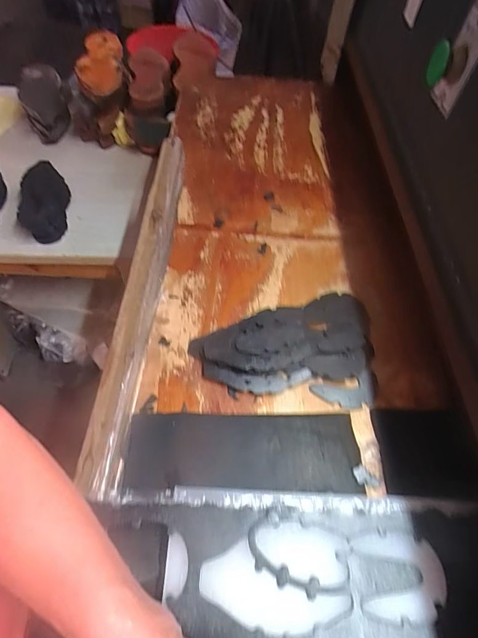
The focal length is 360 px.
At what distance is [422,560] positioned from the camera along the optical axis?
0.306 m

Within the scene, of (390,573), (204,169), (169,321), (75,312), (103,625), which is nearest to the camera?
(103,625)

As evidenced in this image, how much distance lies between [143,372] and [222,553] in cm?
20.1

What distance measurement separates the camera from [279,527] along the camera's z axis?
1.030 ft

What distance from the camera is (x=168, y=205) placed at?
0.532 meters

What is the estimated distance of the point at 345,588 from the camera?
0.293 meters

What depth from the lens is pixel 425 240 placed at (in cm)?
41.8

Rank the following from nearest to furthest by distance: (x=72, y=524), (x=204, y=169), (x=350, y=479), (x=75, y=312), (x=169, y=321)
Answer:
(x=72, y=524)
(x=350, y=479)
(x=169, y=321)
(x=204, y=169)
(x=75, y=312)

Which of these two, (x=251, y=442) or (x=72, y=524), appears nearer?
(x=72, y=524)

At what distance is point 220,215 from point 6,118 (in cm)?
88.6

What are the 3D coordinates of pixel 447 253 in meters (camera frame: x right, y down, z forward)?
(0.232, -0.073, 0.398)

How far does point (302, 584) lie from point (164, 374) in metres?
0.241

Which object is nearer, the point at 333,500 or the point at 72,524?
the point at 72,524

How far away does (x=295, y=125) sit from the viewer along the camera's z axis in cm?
69.4

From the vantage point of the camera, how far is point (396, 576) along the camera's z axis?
0.300 metres

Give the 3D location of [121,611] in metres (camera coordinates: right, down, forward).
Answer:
(-0.075, 0.185, 0.226)

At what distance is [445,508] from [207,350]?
27.8cm

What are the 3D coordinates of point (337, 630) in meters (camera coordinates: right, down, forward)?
(0.077, 0.243, 0.278)

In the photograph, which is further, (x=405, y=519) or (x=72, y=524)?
(x=405, y=519)

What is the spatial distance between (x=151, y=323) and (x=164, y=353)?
1.81 inches

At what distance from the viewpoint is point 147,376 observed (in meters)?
0.412

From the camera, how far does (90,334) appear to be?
116.6 cm

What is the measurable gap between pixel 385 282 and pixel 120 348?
351 mm
